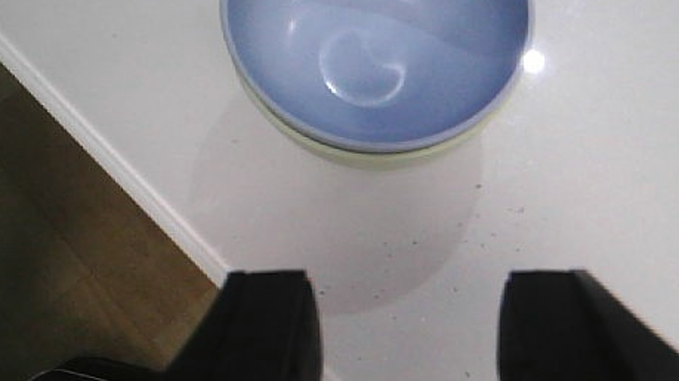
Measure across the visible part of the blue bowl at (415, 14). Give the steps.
Actual size ≈ 13.3 cm
Edges: (222, 14), (528, 14)
Size in pixels = 528 - 222 = 306 px
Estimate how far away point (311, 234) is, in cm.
34.4
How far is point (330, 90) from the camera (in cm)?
35.9
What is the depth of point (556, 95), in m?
0.38
